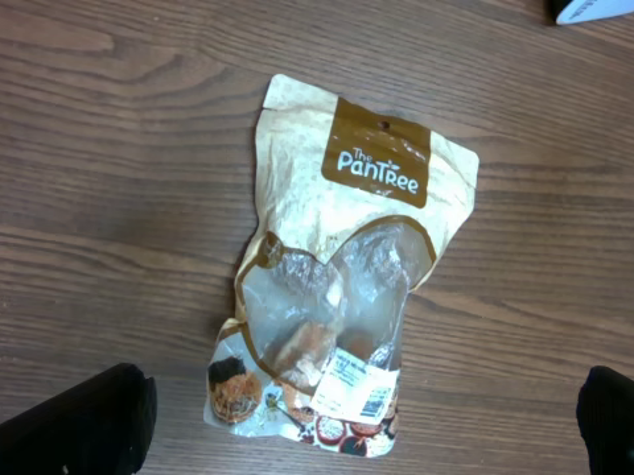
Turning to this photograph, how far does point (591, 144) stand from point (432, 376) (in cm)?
21.9

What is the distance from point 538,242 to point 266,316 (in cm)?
21.1

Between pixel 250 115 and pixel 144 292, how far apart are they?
131 mm

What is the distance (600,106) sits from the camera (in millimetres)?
319

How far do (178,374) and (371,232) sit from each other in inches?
6.08

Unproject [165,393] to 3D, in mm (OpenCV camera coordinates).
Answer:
(-97, 101, 284)

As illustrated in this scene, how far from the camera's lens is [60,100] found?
0.27 m

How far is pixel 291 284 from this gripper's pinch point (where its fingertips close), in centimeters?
17.2

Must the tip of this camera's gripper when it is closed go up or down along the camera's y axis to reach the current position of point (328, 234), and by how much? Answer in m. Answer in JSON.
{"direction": "up", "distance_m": 0.036}

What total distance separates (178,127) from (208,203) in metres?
0.05

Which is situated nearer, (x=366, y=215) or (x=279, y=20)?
(x=366, y=215)

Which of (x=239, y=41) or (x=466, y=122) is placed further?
(x=466, y=122)

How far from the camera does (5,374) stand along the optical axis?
0.888 feet

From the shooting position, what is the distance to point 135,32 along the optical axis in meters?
0.27

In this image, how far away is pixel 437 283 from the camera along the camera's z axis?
30.6 centimetres

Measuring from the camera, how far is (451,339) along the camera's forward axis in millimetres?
310

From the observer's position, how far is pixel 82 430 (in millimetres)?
77

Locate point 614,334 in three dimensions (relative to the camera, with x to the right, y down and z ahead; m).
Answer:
(0.244, 0.080, 0.330)

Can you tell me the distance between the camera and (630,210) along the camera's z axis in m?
0.33

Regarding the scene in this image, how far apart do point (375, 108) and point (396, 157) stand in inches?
1.80

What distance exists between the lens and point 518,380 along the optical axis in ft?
1.05

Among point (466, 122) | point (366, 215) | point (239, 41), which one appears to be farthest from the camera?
point (466, 122)

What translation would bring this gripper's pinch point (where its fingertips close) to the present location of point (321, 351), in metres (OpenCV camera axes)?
(-0.004, 0.038, 0.176)

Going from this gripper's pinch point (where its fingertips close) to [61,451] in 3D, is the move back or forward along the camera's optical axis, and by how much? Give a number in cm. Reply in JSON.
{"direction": "back", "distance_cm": 2.2}

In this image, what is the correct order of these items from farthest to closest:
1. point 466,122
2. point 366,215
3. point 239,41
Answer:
point 466,122 > point 239,41 > point 366,215

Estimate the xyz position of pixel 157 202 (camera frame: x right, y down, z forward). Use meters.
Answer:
(-0.099, -0.022, 0.278)
